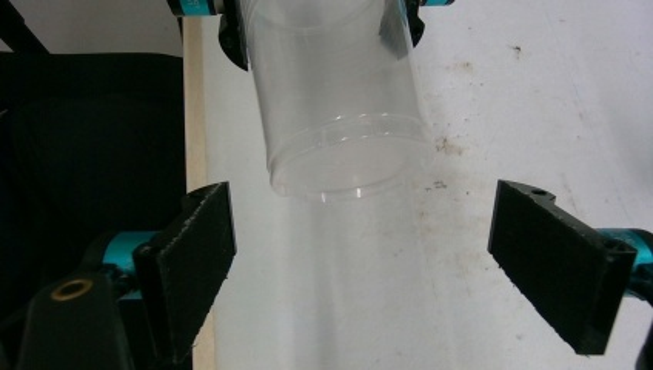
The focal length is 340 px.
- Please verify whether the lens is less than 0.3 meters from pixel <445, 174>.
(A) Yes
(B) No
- (A)
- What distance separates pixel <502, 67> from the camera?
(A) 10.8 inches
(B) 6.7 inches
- (A)
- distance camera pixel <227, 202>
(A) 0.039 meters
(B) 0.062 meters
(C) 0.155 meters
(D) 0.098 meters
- (D)
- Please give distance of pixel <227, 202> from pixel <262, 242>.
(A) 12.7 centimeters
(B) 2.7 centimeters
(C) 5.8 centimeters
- (A)
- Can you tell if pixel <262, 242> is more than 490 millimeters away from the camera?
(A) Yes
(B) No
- (B)
